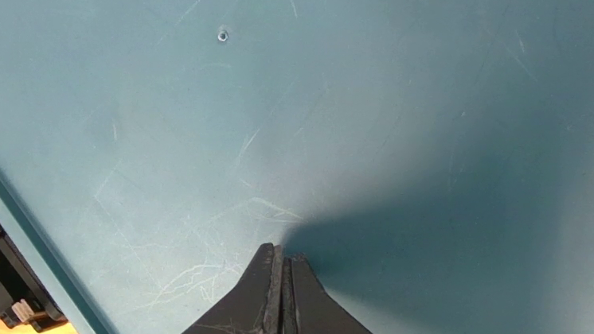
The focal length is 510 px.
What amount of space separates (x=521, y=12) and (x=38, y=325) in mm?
249

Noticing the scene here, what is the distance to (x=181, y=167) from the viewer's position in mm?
171

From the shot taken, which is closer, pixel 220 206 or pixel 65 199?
pixel 220 206

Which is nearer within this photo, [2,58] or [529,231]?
[529,231]

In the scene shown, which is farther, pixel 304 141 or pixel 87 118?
pixel 87 118

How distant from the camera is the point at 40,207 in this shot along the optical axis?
197mm

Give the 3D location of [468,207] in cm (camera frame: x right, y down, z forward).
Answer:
(4.6, 1.1, 13.8)

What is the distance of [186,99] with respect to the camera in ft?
0.546

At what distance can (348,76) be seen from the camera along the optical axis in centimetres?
14.5

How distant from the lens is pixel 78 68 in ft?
0.594

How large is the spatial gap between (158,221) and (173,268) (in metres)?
0.017

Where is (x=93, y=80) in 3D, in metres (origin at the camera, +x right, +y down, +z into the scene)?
(-0.071, -0.030, 0.179)

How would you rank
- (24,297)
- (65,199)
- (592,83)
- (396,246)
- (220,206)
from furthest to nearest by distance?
(24,297)
(65,199)
(220,206)
(396,246)
(592,83)

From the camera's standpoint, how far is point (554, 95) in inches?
4.92

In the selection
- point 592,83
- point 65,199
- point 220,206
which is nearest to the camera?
point 592,83

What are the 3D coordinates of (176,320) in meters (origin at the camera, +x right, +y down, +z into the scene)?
(-0.043, 0.055, 0.181)

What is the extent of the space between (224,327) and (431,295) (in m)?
0.079

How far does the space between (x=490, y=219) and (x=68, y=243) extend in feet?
0.496

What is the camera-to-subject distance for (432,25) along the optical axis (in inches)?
5.27

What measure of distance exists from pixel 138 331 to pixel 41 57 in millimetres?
106

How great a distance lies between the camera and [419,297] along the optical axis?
0.147 metres

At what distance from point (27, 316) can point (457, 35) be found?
22.5 cm

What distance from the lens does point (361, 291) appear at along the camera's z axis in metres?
0.154
